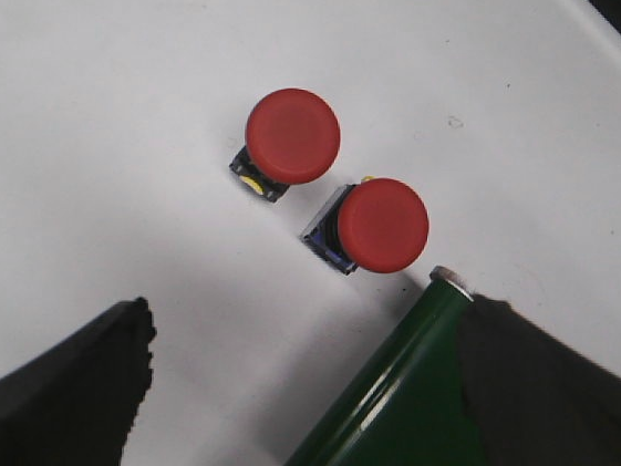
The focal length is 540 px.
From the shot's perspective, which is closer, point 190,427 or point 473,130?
point 190,427

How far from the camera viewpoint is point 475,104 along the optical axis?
0.311 metres

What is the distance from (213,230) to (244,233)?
0.016m

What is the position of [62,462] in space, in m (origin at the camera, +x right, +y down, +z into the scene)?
(-0.036, 0.033, 0.081)

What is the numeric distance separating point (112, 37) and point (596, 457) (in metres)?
0.277

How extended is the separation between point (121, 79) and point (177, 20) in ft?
0.142

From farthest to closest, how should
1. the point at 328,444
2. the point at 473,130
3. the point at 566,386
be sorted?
the point at 473,130 → the point at 328,444 → the point at 566,386

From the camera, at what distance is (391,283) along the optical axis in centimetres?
29.7

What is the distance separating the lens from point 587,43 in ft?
1.074

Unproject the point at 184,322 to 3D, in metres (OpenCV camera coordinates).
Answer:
(-0.063, 0.045, 0.275)

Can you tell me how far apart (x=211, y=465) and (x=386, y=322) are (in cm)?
11.4

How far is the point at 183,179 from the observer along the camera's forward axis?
0.279m

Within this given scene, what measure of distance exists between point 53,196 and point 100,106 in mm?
50

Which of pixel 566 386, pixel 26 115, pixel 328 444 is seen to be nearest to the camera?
pixel 566 386

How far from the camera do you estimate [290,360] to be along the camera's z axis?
11.20 inches

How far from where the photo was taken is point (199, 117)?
282mm

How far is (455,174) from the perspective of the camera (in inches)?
12.09

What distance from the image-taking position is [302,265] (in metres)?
0.288

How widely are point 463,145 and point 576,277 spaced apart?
4.00 inches

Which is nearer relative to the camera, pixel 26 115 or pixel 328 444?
pixel 328 444

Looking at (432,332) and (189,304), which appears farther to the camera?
(189,304)

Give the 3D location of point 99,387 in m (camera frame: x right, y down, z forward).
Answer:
(-0.036, 0.026, 0.093)

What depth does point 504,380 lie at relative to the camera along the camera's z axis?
0.098 meters
